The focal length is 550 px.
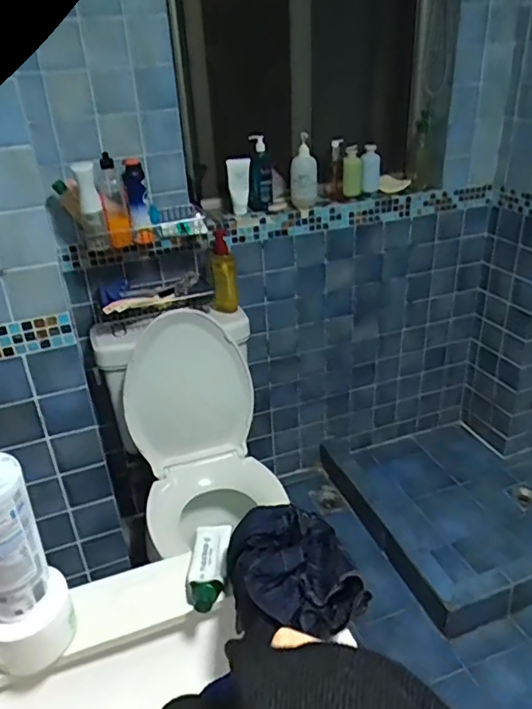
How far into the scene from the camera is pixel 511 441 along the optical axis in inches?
80.77

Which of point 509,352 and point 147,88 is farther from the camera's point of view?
point 509,352

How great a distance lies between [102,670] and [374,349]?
4.756 ft

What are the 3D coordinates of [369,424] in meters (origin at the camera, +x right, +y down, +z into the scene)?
(0.388, 0.262, 2.077)

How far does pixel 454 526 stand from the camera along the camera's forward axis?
5.934 feet

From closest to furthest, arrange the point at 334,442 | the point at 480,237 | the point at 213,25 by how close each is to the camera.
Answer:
the point at 213,25, the point at 480,237, the point at 334,442

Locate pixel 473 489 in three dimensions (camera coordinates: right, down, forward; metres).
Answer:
(0.723, 0.470, 1.933)

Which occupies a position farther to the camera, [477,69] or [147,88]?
[477,69]

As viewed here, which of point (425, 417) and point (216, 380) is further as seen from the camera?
point (425, 417)

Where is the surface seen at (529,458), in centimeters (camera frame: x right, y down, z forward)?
(95.5, 37.8, 201.0)

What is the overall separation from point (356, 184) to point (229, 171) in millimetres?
385

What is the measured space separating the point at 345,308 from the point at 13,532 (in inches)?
55.31

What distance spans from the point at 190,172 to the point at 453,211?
84.3 cm

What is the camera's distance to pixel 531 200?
5.397 ft

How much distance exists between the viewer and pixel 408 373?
2.04 metres

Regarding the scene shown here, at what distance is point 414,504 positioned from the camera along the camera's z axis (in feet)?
6.12

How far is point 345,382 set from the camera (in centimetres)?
196.0

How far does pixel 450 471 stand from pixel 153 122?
151.3 centimetres

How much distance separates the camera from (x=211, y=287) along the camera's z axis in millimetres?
1502

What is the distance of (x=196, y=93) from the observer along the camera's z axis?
1.58 meters

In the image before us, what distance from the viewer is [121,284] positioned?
5.003 ft

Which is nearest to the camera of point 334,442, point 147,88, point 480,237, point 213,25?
point 147,88

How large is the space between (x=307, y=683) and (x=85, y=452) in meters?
1.04
